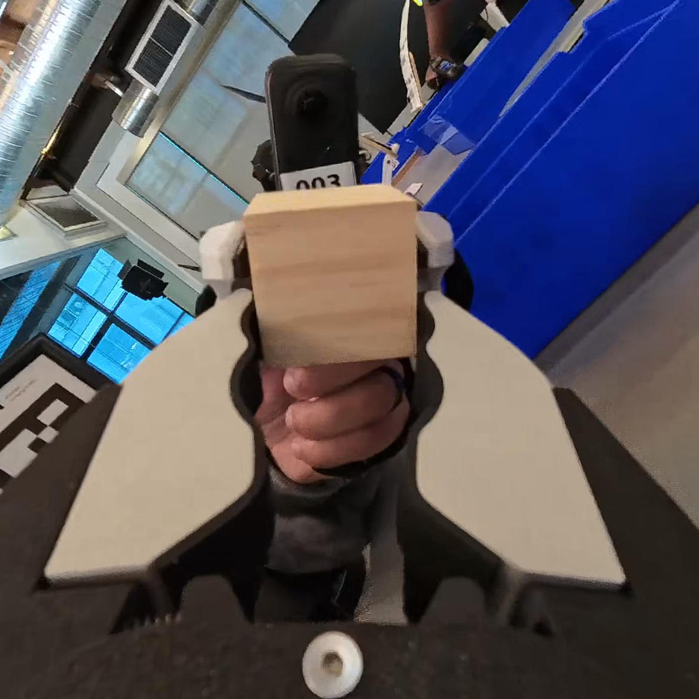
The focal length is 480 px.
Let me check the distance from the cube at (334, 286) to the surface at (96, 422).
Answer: 5.8 cm.
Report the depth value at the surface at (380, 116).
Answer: 362.9 cm.
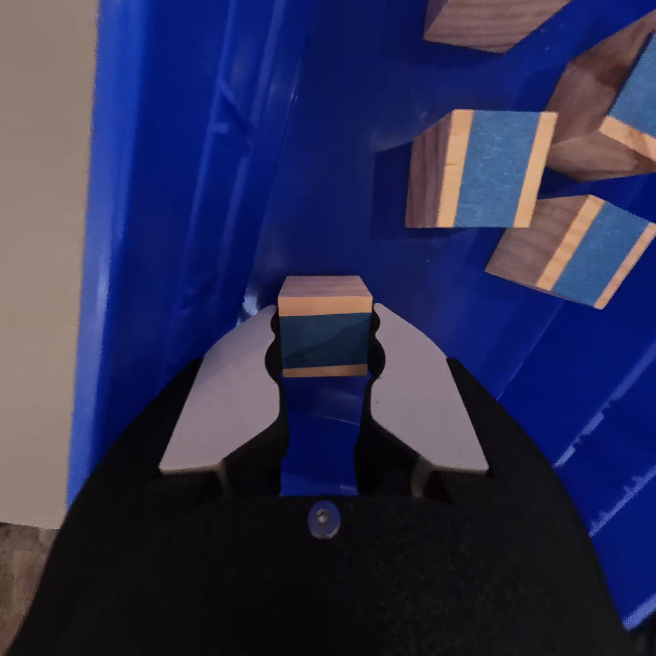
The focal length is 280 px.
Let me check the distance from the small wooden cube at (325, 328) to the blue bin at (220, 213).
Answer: 5.7 cm.
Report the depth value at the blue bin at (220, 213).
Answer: 8.3 cm.
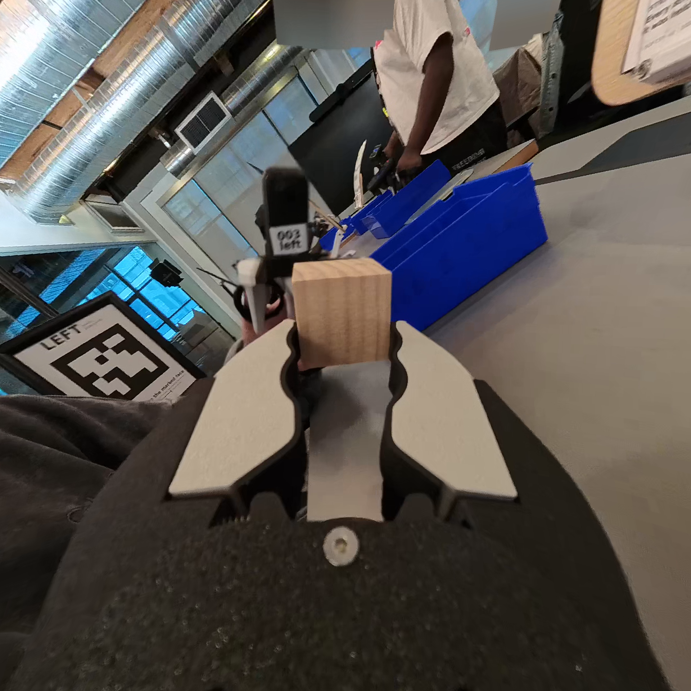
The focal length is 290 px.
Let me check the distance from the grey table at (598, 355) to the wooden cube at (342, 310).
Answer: 22.5 cm.
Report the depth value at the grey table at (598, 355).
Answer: 22.3 cm.
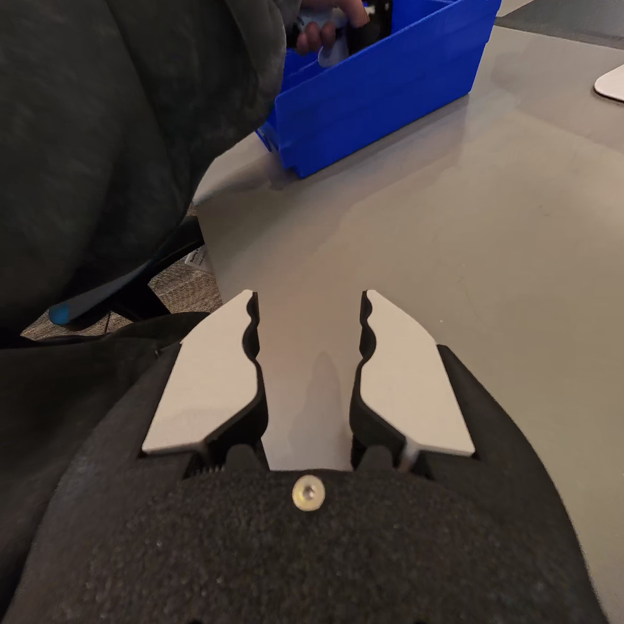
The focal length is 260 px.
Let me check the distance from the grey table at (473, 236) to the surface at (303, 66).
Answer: 40.5 cm.
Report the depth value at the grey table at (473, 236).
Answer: 25.0 cm.
